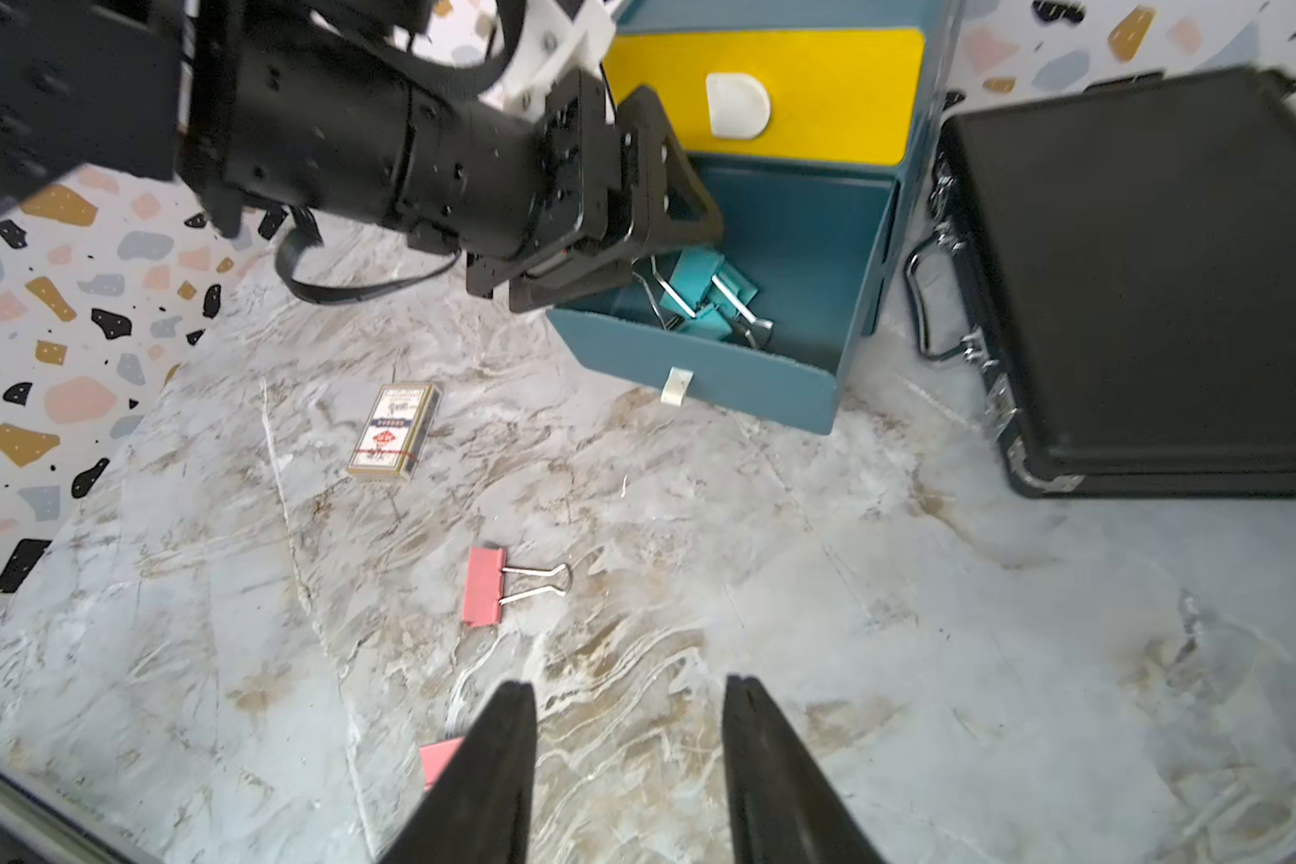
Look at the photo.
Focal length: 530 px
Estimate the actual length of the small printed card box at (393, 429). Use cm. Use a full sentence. The length of the small printed card box at (393, 429) is about 9.1 cm.
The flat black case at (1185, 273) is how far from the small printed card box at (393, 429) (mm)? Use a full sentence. Measured point to point, the small printed card box at (393, 429) and the flat black case at (1185, 273) are 581 mm apart.
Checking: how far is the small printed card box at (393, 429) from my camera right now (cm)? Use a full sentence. The small printed card box at (393, 429) has a depth from the camera of 48.6 cm.
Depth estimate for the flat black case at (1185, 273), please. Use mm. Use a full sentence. From the viewpoint of this photo, the flat black case at (1185, 273) is 317 mm away.
